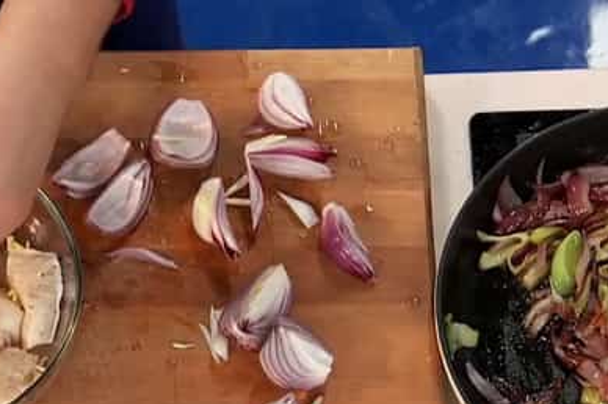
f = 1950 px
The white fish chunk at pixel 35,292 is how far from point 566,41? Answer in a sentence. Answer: The distance separating point 566,41 and the white fish chunk at pixel 35,292 is roughly 63 cm.
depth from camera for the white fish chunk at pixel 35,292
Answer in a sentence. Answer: Looking through the camera, the white fish chunk at pixel 35,292 is about 119 cm away.
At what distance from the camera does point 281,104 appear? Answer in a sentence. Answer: The camera is separated from point 281,104 by 126 cm.
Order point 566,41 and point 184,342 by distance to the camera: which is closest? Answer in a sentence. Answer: Between point 566,41 and point 184,342, the lens is nearest to point 184,342.
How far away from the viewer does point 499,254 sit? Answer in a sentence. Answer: Seen from the camera, point 499,254 lies at a depth of 121 cm.
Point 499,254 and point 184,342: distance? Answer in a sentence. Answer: The actual distance between point 499,254 and point 184,342 is close to 20 cm.
